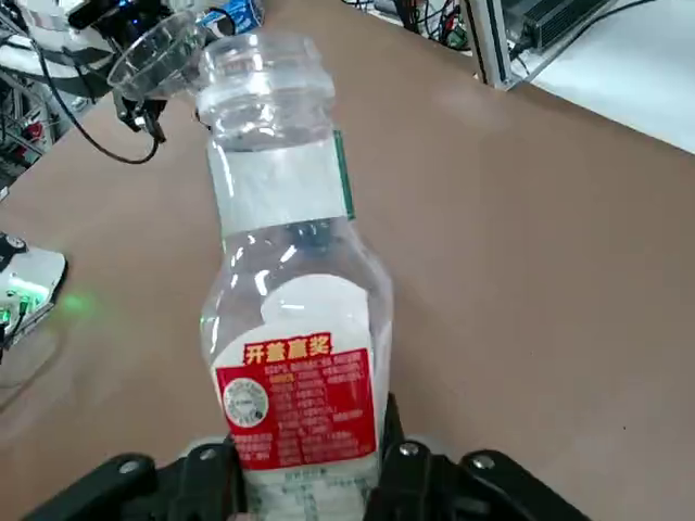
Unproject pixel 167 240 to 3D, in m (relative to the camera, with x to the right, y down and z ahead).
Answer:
(-0.386, -0.047, 0.894)

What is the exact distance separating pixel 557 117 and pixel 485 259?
0.247 meters

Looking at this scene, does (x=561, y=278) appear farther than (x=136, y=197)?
No

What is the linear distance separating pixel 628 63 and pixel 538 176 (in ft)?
0.734

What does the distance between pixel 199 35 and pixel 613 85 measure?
56.2 cm

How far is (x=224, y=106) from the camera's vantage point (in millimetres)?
115

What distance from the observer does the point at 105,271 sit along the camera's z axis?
0.947 meters

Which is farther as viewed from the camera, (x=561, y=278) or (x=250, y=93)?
(x=561, y=278)

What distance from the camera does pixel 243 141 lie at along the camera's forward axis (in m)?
0.115

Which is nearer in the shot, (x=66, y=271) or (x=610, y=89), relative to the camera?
(x=610, y=89)

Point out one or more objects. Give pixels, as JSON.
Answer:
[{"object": "small clear plastic drink bottle", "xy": [291, 315]}]

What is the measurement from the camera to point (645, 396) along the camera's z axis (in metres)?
0.423

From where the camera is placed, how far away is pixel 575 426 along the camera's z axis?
43.9 cm

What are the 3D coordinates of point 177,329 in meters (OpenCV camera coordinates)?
(-0.312, 0.122, 0.763)

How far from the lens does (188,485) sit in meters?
0.094

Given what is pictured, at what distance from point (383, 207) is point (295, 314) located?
1.913 feet

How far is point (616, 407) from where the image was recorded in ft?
1.410

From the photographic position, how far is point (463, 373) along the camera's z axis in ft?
1.677
